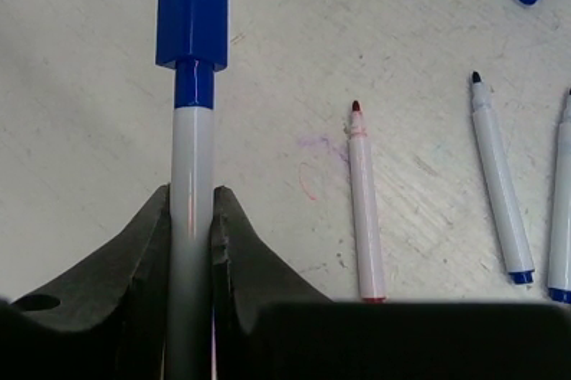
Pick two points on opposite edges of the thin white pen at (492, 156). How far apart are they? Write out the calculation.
Real size ≈ 8.7 cm
Edge pixels: (472, 76), (524, 284)
Size in the image = √((524 - 472)² + (284 - 76)²) = 214 px
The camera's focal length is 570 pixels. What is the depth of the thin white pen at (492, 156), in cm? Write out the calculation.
Depth = focal length · real size / size in the image = 570 · 8.7 / 214 = 23.2 cm
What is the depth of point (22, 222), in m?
0.274
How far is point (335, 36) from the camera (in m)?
0.260
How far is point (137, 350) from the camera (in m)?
0.078
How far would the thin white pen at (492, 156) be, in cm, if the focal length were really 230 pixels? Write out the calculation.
Depth = focal length · real size / size in the image = 230 · 8.7 / 214 = 9.4 cm
